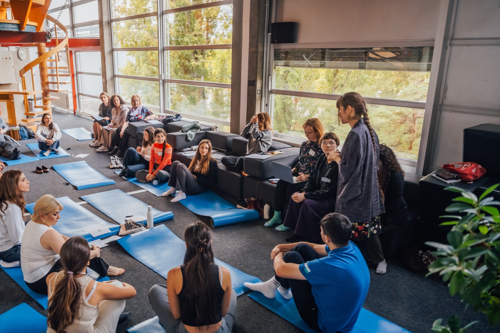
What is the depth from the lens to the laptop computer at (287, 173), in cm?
479.7
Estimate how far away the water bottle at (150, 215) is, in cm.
480.9
